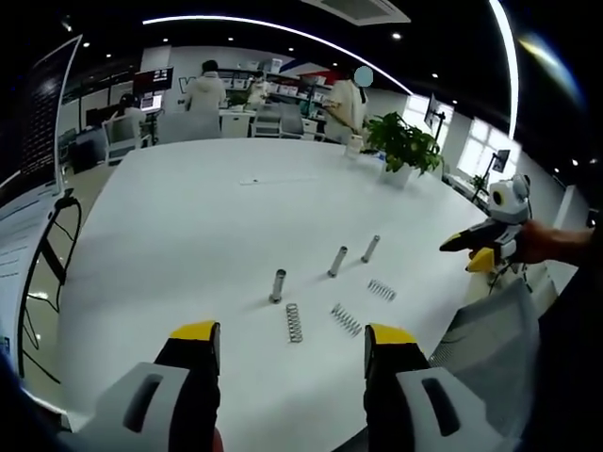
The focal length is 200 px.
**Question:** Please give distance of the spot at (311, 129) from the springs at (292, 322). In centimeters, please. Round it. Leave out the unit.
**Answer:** 333

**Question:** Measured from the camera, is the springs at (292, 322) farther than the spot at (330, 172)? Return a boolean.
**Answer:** false

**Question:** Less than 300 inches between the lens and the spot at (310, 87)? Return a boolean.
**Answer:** true

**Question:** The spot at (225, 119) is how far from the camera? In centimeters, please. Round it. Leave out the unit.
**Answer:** 245

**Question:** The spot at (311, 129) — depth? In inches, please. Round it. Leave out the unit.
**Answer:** 117

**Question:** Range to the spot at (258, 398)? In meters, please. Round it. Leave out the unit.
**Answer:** 0.16

